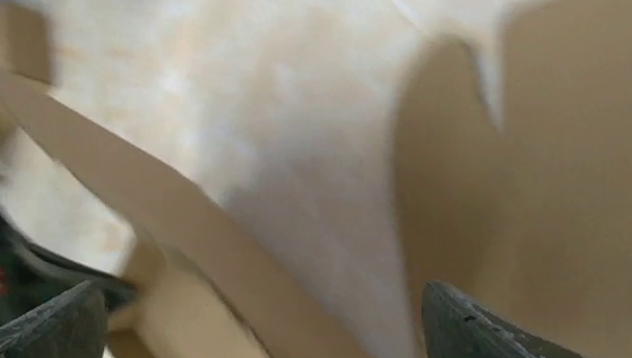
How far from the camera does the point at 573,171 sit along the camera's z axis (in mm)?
272

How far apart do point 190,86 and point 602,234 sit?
31.2cm

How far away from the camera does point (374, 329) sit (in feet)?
1.048

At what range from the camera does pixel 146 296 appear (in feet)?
1.446

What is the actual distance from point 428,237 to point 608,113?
0.103 m

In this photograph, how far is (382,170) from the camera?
1.097 ft

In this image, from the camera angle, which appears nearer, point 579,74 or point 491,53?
point 579,74

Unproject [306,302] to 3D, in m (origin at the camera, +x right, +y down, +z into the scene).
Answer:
(-0.006, 0.074, 0.340)

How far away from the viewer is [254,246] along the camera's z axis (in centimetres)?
36.3

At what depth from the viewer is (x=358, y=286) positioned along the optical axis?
330mm

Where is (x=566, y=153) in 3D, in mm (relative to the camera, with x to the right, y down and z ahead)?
(117, -12, 275)

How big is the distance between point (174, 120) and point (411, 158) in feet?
0.711

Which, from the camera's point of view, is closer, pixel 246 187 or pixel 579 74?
pixel 579 74

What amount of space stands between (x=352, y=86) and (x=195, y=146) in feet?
0.467

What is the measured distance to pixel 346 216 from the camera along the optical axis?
1.126ft

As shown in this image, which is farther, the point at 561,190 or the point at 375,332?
the point at 375,332

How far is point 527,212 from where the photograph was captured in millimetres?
281

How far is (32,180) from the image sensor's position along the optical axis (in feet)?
1.907

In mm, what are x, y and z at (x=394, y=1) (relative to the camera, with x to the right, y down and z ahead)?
(46, -105, 348)

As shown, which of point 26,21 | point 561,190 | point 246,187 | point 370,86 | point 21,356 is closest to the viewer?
point 21,356

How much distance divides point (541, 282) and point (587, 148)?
0.215ft

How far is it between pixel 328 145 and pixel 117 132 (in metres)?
0.234

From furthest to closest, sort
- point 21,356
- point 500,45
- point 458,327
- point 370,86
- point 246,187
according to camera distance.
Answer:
point 246,187
point 370,86
point 500,45
point 458,327
point 21,356
